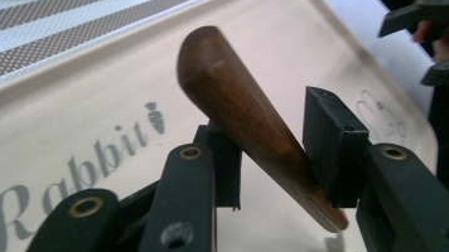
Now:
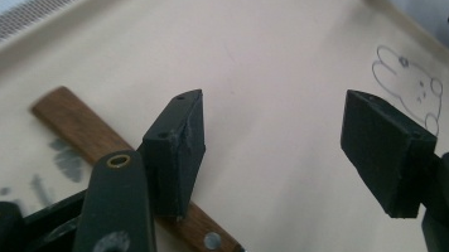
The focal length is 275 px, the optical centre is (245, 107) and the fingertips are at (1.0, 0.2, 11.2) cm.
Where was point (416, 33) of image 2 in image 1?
[392, 87]
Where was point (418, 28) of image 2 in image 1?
[393, 83]
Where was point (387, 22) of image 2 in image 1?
[372, 74]
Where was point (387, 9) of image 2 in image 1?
[373, 65]
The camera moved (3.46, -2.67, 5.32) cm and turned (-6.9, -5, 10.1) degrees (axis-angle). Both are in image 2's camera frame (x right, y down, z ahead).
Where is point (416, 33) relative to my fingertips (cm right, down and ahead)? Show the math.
Match in image 1: (392, 87)
Lens distortion: small
Corrected for the turn = (392, 87) rotated by (6.9, 5, -10.1) degrees = (419, 22)
Disparity in y = 22 - 33 = -11 px
Pixels from centre = 22 - 107 = -85 px
Depth = (focal length * move down - pixels from centre * move ahead) / disparity = (275 * (-2.67) - (-85) * 5.32) / (-11) = (-734.25 - (-452.2)) / (-11) = -282.05 / (-11) = 25.6 cm
Right of the camera ≈ 16.1 cm
Down from the camera ≈ -7.0 cm
From the fingertips = (right, down, depth) - fingertips = (16.1, -7.0, 25.6) - (1.0, 0.2, 11.2) = (15.1, -7.2, 14.4) cm
Would closing now pinch that exact spot? no
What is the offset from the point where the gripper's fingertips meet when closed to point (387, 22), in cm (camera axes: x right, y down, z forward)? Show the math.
Match in image 1: (372, 74)
Lens distortion: small, but the parallax is too slight for a reliable depth
Depth ≈ 25.1 cm
Right of the camera ≈ 13.1 cm
Down from the camera ≈ -7.9 cm
From the fingertips = (right, down, depth) - fingertips = (13.1, -7.9, 25.1) - (1.0, 0.2, 11.2) = (12.1, -8.1, 13.9) cm
Would closing now pinch that exact spot? no
